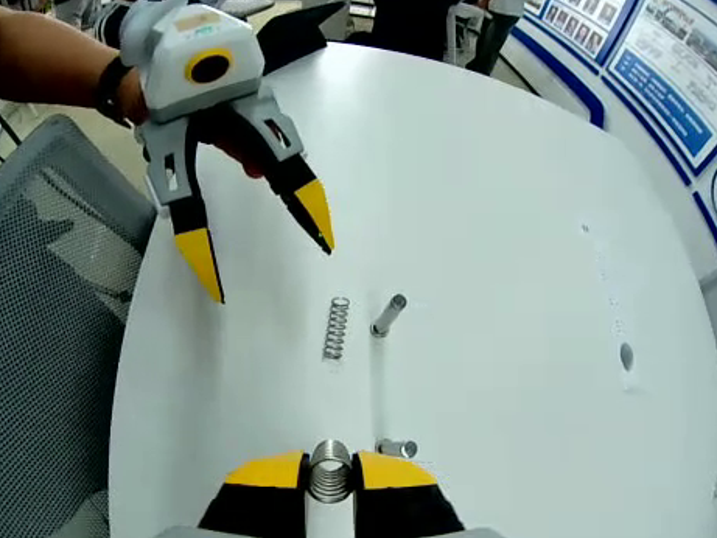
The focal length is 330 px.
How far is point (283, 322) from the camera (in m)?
0.276
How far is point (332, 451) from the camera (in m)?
0.114
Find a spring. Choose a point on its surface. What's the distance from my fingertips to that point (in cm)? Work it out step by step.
Where the fingertips would meet: pixel (341, 448), depth ≈ 12.5 cm
Spring: pixel (341, 303), depth ≈ 28.9 cm
Ahead = object depth - fingertip depth = 28.9 - 12.5 = 16.4 cm
Right of the fingertips ≈ 0.5 cm
Down from the fingertips ≈ -5.7 cm
Total distance = sqrt(ahead^2 + right^2 + down^2) = sqrt(16.4^2 + 0.5^2 + (-5.7)^2) = 17.4 cm
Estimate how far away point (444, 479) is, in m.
0.232
